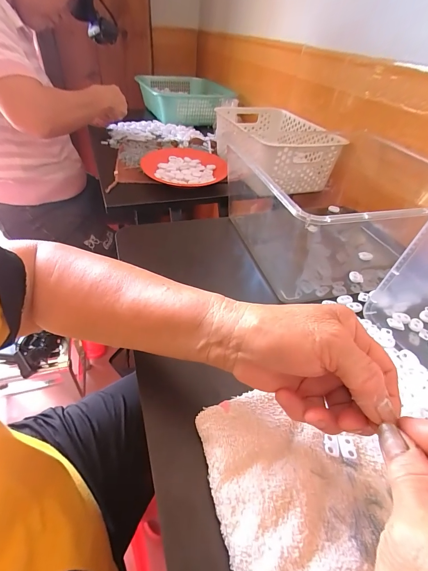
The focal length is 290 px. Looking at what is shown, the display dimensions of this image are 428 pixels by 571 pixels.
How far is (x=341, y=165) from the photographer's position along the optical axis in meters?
0.64

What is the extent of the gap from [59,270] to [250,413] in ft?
0.70

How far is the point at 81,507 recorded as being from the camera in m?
0.28

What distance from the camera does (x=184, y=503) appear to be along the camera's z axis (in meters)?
0.23

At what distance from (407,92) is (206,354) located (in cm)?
55.3

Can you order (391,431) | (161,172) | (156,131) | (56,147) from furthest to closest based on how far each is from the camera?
1. (156,131)
2. (56,147)
3. (161,172)
4. (391,431)

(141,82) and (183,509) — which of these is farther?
(141,82)

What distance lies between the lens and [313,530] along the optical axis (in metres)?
0.21

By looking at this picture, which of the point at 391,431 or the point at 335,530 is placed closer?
the point at 391,431

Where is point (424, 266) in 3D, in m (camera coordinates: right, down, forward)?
(0.262, -0.024, 0.367)

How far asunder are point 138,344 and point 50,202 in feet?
2.24

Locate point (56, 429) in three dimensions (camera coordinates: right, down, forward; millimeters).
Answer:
(-210, 192, 392)

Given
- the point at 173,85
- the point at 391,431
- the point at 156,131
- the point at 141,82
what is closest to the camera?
the point at 391,431

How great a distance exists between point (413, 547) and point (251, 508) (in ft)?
0.39

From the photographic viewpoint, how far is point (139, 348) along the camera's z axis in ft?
0.87

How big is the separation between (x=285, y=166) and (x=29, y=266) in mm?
513

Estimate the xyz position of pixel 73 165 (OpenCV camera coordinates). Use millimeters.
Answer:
(-390, -331, 815)

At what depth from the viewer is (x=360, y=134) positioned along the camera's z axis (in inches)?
23.00

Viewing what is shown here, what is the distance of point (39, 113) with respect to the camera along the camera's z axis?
1.773 ft

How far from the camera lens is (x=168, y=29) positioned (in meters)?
1.10

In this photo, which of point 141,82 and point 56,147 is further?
point 141,82

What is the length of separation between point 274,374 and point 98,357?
1067 mm

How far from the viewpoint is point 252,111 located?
0.79 m
